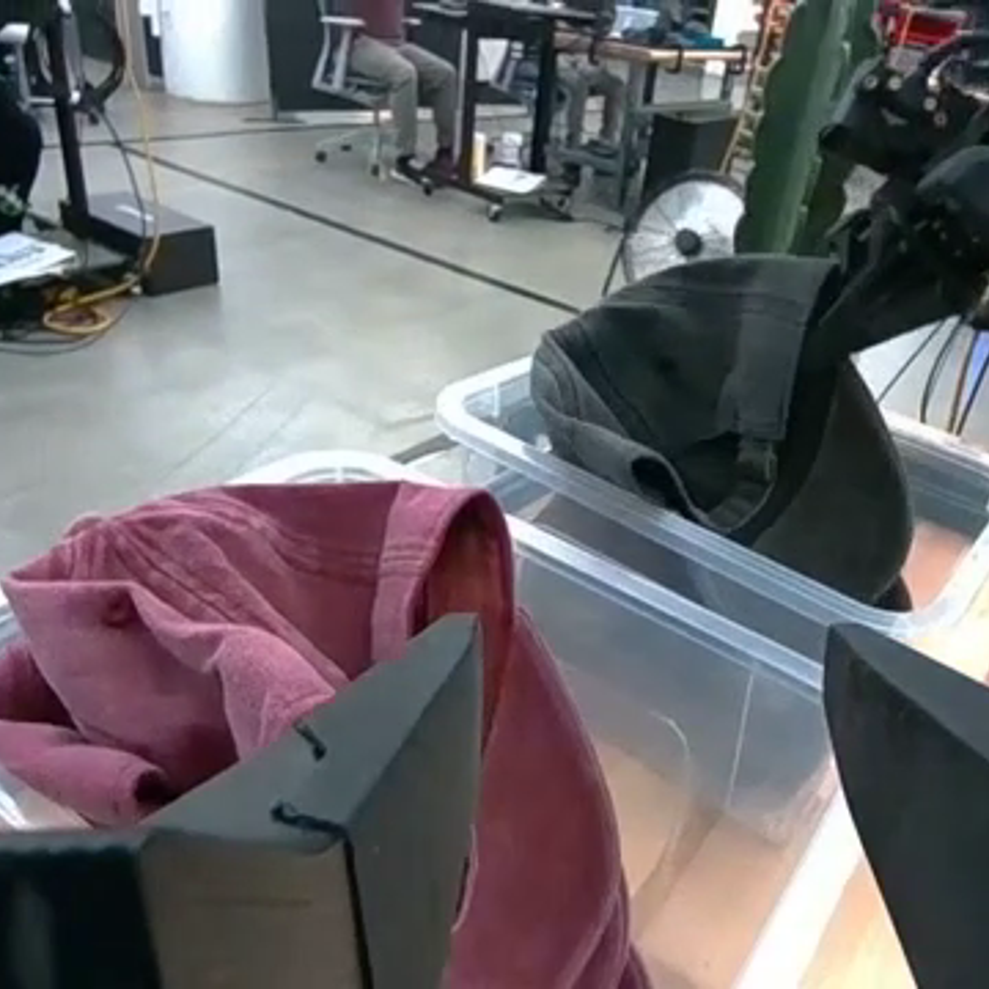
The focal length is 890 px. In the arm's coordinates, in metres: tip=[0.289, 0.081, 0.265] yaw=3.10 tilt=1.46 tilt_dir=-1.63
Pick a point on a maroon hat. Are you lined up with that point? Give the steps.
Maroon hat: at (251, 646)
Going straight down, the gripper lands: below the picture
Error right in the picture: about -0.075 m
Error up in the picture: about 0.075 m
Picture right, in the arm's axes = (cos(yaw), sin(yaw)) = (cos(3.10), sin(3.10)) = (-0.999, 0.042)
Picture up, in the arm's axes = (-sin(yaw), cos(yaw)) = (-0.042, -0.999)
Move = error right * picture right + error up * picture up = -0.075 * (-0.999, 0.042) + 0.075 * (-0.042, -0.999) = (0.072, -0.078) m
New position = tip + move = (0.289, 0.081) + (0.072, -0.078) = (0.361, 0.003) m
Distance to move = sqrt(0.072^2 + (-0.078)^2) = 0.106 m
Lined up (within 0.02 m)? 0.106 >= 0.02, so no
